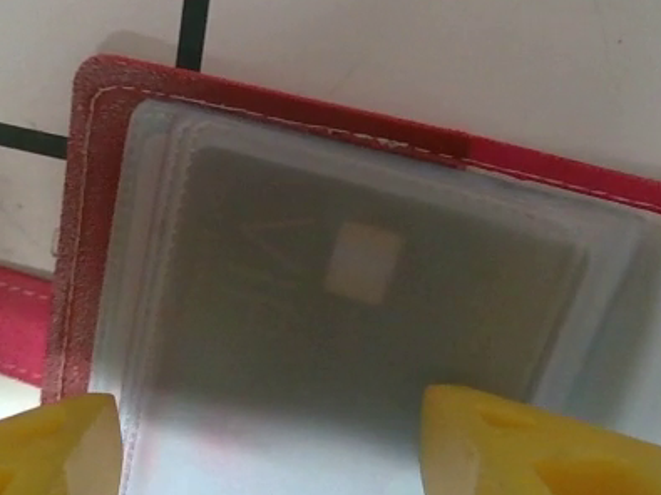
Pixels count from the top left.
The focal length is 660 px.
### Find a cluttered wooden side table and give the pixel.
not visible

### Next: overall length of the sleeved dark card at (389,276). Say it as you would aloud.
fifty-six millimetres

